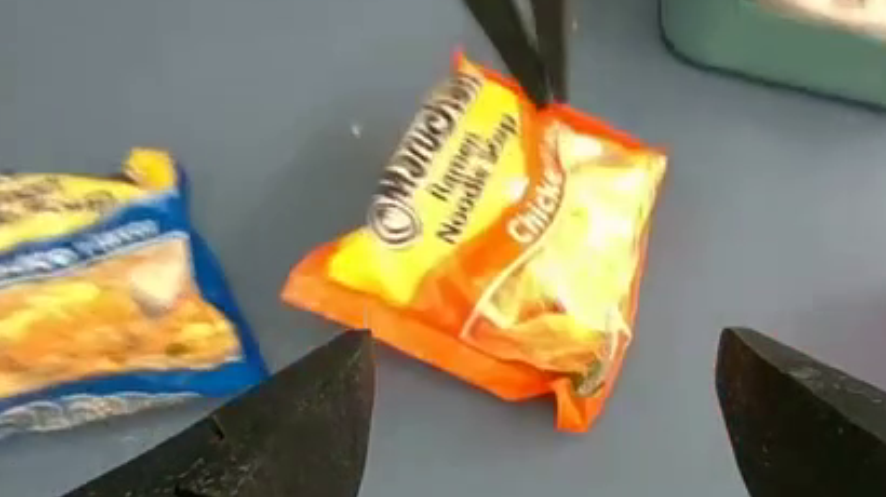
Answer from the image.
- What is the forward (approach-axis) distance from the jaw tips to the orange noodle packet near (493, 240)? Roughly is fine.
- 0.14 meters
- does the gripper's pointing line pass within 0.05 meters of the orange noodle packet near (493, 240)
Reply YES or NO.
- YES
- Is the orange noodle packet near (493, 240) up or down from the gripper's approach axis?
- down
